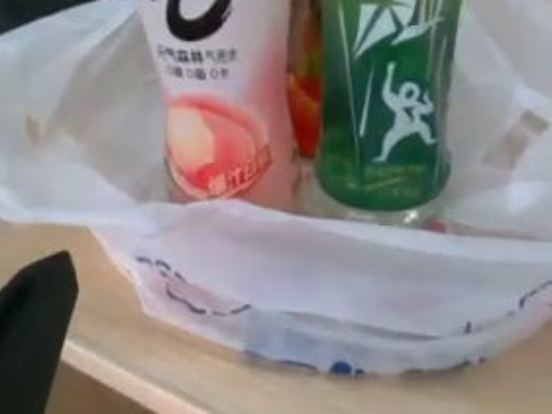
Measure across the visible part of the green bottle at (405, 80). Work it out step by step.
Actual size ≈ 5.7 cm
Edges: (321, 77), (451, 83)
Size in pixels = √((451 − 321)² + (83 − 77)²) = 130 px
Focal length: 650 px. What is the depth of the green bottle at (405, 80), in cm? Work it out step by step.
Depth = focal length × actual size / size in pixels = 650 × 5.7 / 130 = 28.5 cm
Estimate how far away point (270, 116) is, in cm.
27.1
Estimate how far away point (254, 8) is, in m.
0.236
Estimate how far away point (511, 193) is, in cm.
30.1
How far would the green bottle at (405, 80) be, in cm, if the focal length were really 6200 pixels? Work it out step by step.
Depth = focal length × actual size / size in pixels = 6200 × 5.7 / 130 = 271.8 cm
